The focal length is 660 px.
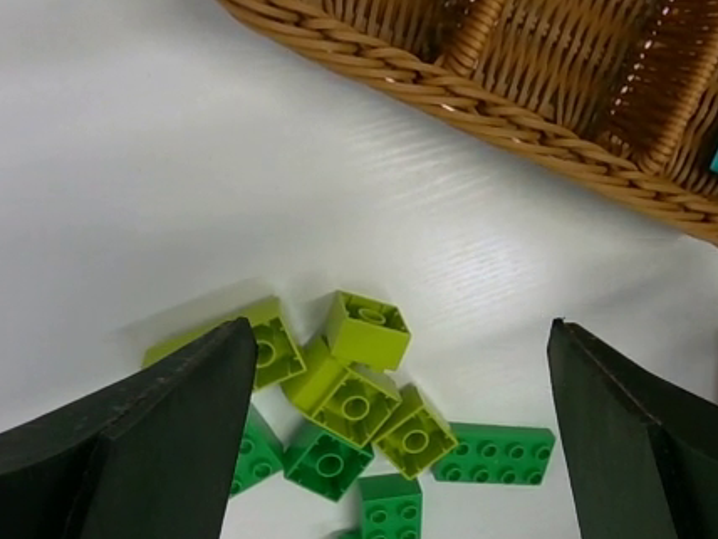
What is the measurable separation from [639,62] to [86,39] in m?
0.23

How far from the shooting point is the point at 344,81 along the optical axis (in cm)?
27.8

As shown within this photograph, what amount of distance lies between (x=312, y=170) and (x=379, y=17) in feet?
0.23

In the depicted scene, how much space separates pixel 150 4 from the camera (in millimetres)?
258

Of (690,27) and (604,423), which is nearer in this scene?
(604,423)

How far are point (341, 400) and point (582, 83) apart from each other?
0.599ft

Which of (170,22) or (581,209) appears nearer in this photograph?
(170,22)

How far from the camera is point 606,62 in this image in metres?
0.28

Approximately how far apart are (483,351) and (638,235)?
0.10m

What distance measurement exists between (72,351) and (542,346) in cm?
22.5

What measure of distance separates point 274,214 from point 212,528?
182 mm

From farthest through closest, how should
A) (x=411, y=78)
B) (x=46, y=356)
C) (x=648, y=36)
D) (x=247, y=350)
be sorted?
(x=46, y=356), (x=648, y=36), (x=411, y=78), (x=247, y=350)

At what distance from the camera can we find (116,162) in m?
0.28

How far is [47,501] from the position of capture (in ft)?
0.24

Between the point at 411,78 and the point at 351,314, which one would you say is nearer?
the point at 411,78

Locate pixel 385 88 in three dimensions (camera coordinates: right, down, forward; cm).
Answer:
(0.9, -6.2, 22.2)

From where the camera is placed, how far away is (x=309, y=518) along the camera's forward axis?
355mm

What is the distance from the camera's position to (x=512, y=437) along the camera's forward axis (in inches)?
13.65

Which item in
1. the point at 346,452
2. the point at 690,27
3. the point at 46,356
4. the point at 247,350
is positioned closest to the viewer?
the point at 247,350

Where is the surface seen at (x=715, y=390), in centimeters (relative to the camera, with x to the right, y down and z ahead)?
(21.0, 7.2, 36.8)

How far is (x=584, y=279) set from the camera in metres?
0.33

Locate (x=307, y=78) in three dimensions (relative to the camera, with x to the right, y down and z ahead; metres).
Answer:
(-0.021, -0.080, 0.276)

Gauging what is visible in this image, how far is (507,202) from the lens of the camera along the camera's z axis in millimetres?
308
